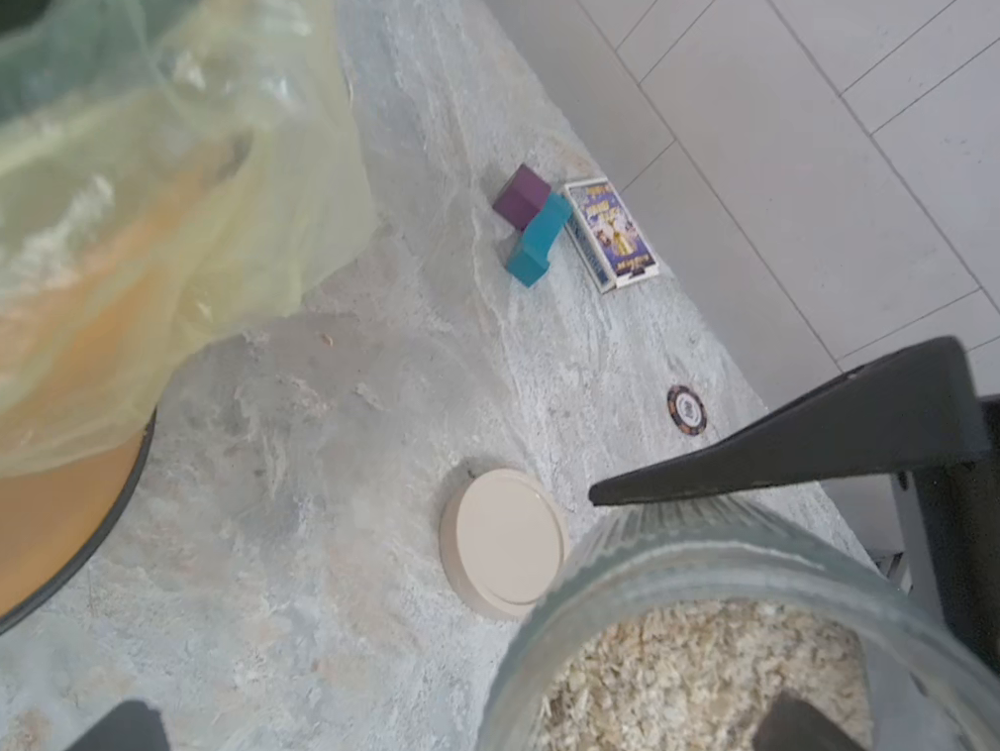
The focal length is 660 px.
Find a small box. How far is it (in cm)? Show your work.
Pixel: (605, 233)
Edge pixels: (580, 181), (632, 283)
Size in the image = sqrt((632 - 580)^2 + (283 - 181)^2) = 114 px
True size: about 9.2 cm
Depth = focal length * true size / size in the image = 660 * 9.2 / 114 = 53.3 cm
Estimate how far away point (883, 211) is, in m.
0.528
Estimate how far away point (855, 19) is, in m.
0.492
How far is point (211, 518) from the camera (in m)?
0.324
